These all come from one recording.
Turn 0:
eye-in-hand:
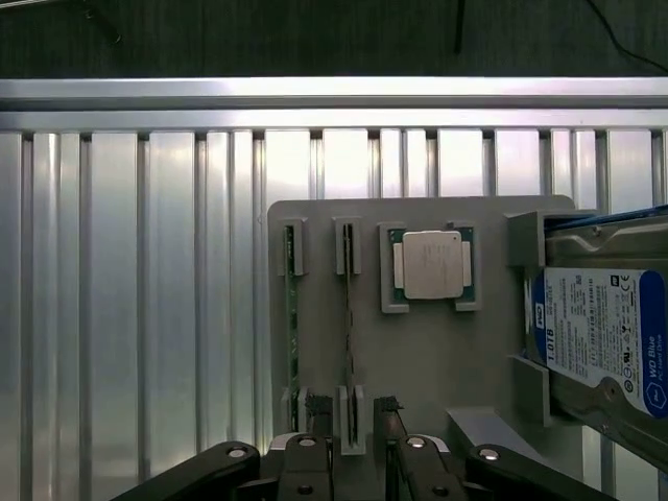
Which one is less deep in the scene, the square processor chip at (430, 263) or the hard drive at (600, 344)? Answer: The hard drive, I think.
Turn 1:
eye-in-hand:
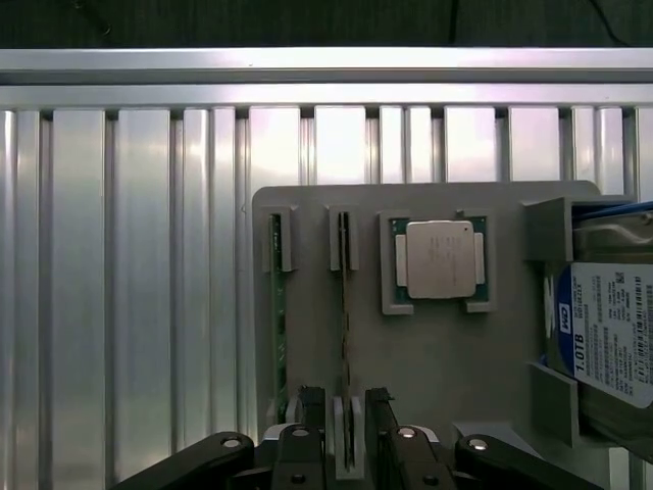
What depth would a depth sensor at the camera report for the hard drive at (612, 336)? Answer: Roughly 17.7 cm from the viewpoint.
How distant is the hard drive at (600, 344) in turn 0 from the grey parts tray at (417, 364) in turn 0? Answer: 11.0 cm or so.
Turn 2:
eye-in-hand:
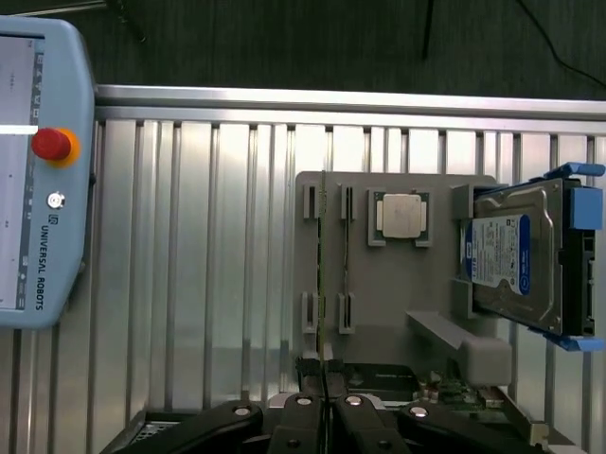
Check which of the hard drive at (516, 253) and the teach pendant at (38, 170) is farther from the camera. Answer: The teach pendant, by depth.
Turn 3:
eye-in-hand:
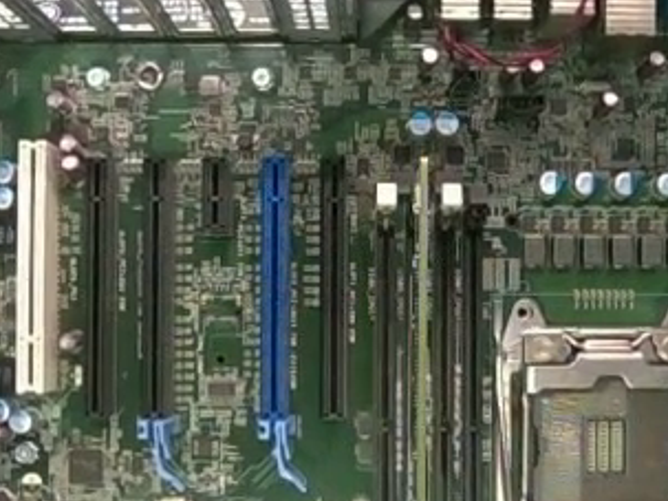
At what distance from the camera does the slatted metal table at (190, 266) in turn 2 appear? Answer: Approximately 38.4 cm.
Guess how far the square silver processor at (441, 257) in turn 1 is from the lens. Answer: Its depth is about 22.2 cm.
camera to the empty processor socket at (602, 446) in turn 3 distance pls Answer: That's 29.5 cm.
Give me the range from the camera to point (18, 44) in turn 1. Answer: Estimated at 108.7 cm.
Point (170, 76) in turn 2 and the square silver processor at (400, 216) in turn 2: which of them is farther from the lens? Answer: That's point (170, 76) in turn 2.
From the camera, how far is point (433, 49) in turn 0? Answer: Maybe 116.1 cm.
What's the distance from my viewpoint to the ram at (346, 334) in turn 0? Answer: Estimated at 27.0 cm.
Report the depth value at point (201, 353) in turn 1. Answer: Maybe 24.0 cm.
